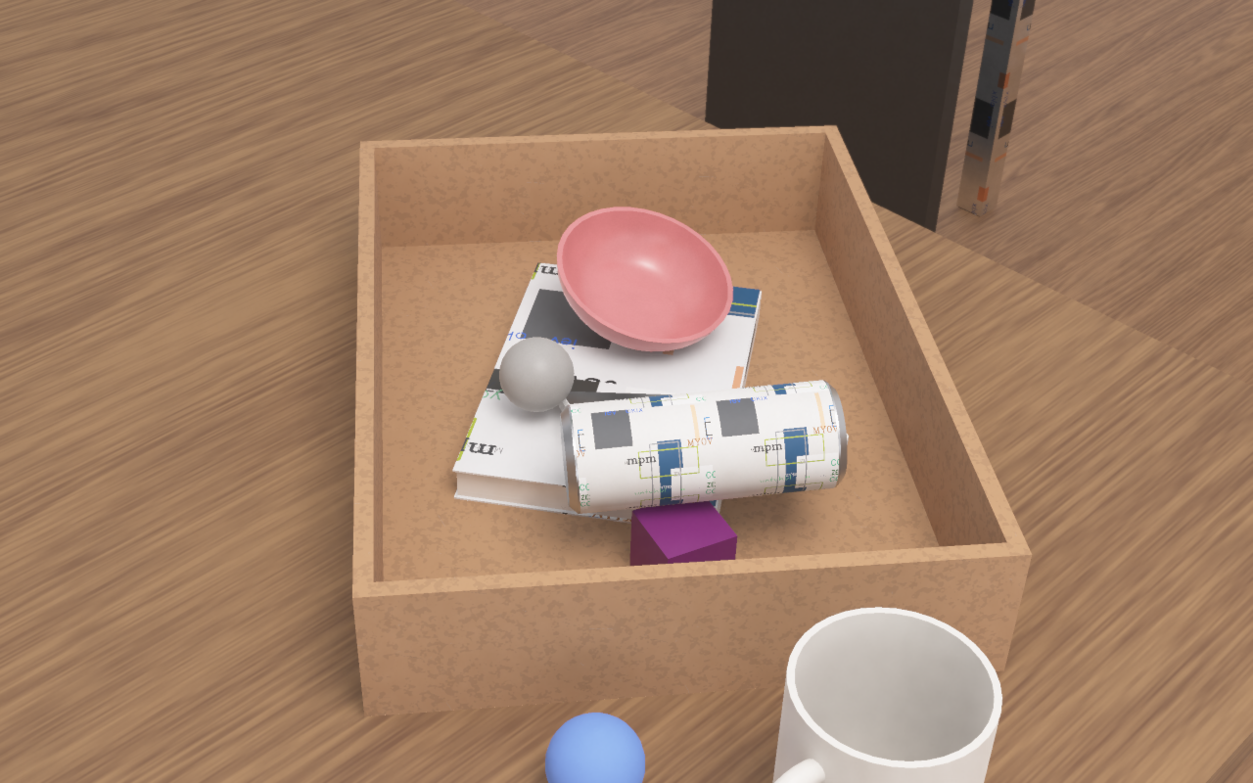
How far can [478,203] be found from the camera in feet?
3.43

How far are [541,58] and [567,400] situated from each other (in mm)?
485

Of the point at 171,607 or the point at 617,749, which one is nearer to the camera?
the point at 617,749

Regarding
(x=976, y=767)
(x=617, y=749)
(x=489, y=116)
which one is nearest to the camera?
(x=976, y=767)

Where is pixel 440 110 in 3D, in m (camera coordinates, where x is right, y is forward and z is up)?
(-0.137, 1.212, 0.206)

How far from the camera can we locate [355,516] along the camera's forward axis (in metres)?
0.74

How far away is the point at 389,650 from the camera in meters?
0.73

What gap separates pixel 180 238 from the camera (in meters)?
1.06

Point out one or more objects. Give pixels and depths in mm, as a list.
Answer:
- bowl [643, 279]: 975 mm
- can [703, 446]: 777 mm

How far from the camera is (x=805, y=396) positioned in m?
0.79

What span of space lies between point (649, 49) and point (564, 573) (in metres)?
2.19

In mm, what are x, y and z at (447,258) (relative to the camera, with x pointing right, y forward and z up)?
(-113, 1048, 84)

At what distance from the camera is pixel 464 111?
121.2 cm

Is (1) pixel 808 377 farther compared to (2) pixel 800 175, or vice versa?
(2) pixel 800 175

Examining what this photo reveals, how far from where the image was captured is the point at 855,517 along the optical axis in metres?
0.86

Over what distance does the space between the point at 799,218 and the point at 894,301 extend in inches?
7.42

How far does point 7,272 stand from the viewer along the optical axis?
102.8 centimetres

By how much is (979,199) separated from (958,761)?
1.86 metres
